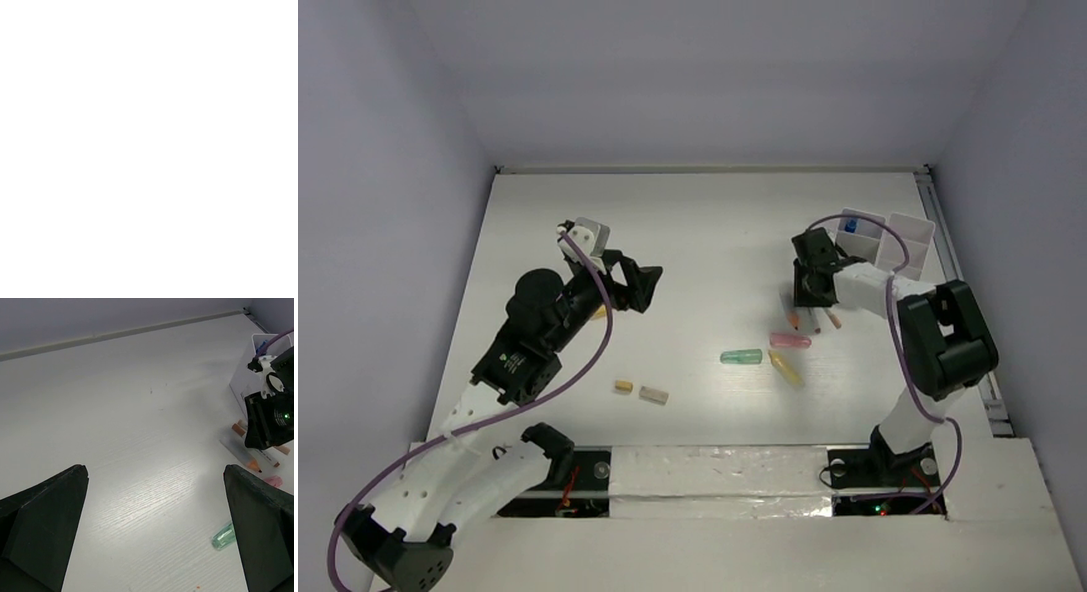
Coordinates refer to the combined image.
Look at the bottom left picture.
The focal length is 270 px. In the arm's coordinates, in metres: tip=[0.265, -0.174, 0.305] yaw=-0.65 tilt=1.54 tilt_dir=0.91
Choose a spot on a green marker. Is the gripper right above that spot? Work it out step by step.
Green marker: at (223, 536)
Where the gripper would land: (123, 575)
Gap right in the image: about 0.155 m
Gap up in the image: about 0.060 m
Image right, in the arm's axes = (cos(yaw), sin(yaw)) = (cos(-0.65), sin(-0.65)) = (0.796, -0.605)
Image up, in the arm's axes = (-sin(yaw), cos(yaw)) = (0.605, 0.796)
Move = gap right * image right + gap up * image up = 0.155 * (0.796, -0.605) + 0.060 * (0.605, 0.796) = (0.160, -0.046) m
Target = tip + move = (0.265, -0.174) + (0.160, -0.046) = (0.425, -0.220) m
Distance to move = sqrt(0.160^2 + (-0.046)^2) = 0.166 m
Lined up (within 0.02 m)? 0.166 >= 0.02, so no
